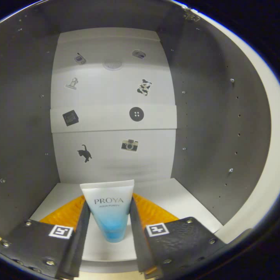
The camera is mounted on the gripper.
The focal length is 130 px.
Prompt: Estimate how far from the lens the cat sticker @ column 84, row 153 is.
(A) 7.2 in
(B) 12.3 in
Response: B

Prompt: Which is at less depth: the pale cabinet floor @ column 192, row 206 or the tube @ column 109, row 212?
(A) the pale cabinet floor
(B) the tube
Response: B

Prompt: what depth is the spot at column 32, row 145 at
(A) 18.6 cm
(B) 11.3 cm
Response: A

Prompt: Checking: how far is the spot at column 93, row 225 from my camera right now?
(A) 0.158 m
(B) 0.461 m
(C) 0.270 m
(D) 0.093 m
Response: A

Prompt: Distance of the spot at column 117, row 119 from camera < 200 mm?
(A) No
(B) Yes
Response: A

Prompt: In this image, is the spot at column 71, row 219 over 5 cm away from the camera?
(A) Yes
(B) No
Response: A

